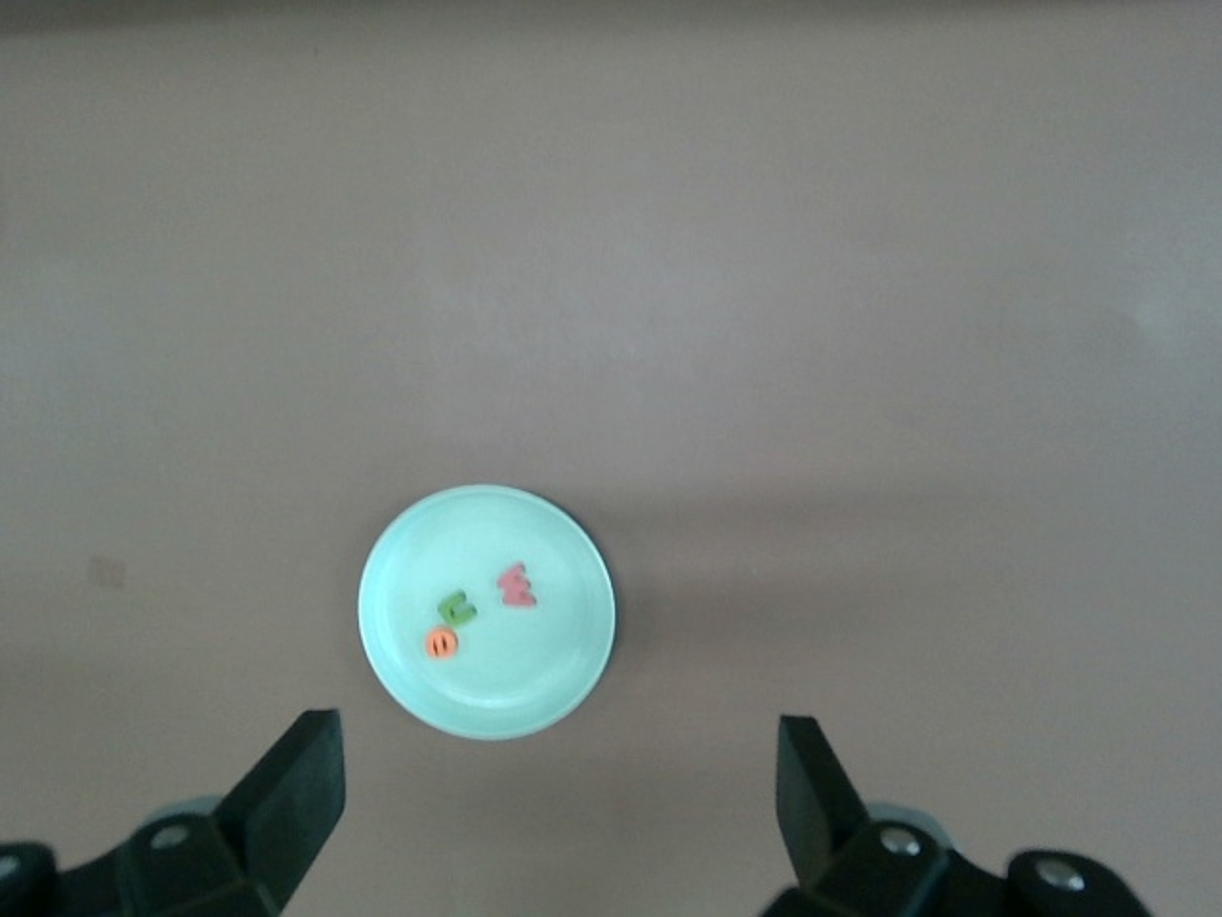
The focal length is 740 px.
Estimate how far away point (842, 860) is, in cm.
10.3
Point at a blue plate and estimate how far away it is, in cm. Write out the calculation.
Pixel: (485, 602)
Opposite edges: (359, 612), (613, 612)
Span in the image = 613 - 359 = 254 px
Physical span ~ 19.7 cm
Distance = focal length * physical span / span in the image = 740 * 19.7 / 254 = 57.4 cm
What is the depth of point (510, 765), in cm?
60.4
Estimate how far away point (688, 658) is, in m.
0.591
